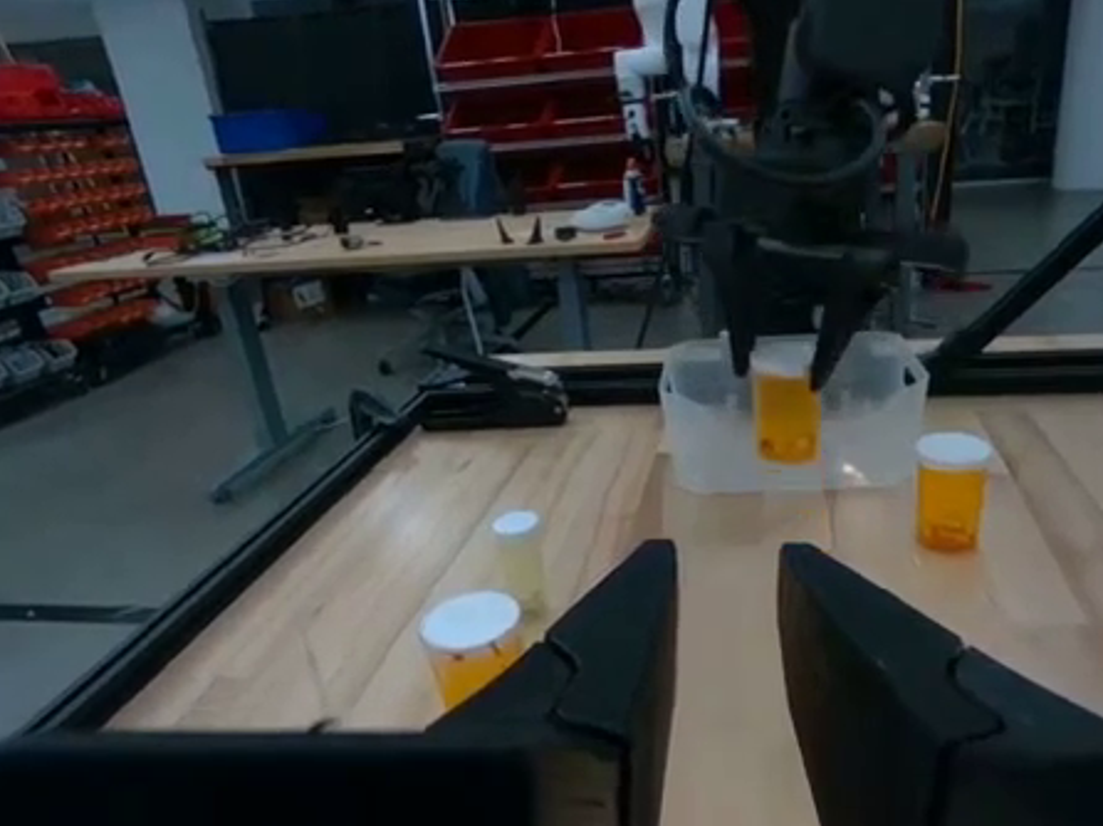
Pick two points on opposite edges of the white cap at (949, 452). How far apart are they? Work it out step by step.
True span ≈ 4.6 cm
Edge pixels: (916, 452), (992, 452)
Apparent span = 992 - 916 = 76 px
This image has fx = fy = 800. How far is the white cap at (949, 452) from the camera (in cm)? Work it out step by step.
Distance from the camera = focal length · true span / apparent span = 800 · 4.6 / 76 = 48.4 cm
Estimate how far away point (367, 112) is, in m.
4.105
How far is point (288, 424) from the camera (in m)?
3.121
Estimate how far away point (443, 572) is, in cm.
52.6
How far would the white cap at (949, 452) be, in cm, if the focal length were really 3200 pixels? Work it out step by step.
Distance from the camera = focal length · true span / apparent span = 3200 · 4.6 / 76 = 193.7 cm
